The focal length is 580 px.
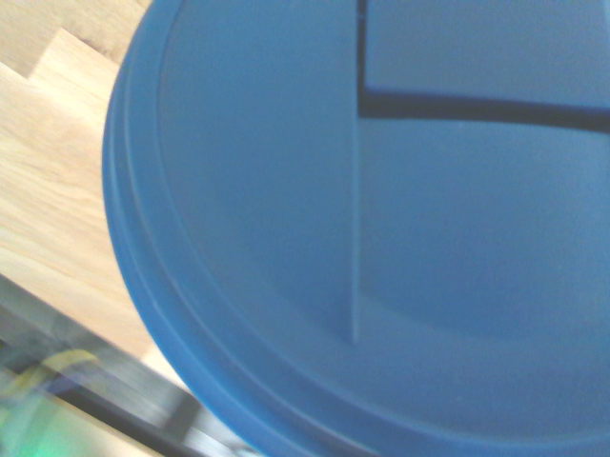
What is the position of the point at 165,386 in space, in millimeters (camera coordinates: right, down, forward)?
(-122, 138, 511)

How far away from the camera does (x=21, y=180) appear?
487mm

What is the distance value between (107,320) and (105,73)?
20.8 cm

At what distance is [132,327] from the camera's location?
1.643ft

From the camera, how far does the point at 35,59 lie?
0.476 meters

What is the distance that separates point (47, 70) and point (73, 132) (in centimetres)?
5.4

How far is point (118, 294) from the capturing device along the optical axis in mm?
497

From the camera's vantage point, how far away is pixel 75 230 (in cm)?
49.1

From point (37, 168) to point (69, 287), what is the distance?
10.3 centimetres

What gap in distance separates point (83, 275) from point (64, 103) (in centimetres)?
14.5

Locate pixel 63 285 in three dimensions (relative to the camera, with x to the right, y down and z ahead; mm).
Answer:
(-206, 47, 496)

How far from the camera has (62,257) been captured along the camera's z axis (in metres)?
0.494

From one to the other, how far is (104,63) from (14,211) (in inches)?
5.74

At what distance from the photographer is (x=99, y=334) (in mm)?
501

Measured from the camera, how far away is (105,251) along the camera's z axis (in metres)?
0.493

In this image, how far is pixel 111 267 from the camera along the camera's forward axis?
495 millimetres

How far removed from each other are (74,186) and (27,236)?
60 millimetres

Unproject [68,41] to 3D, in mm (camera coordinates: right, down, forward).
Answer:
(-192, -154, 474)
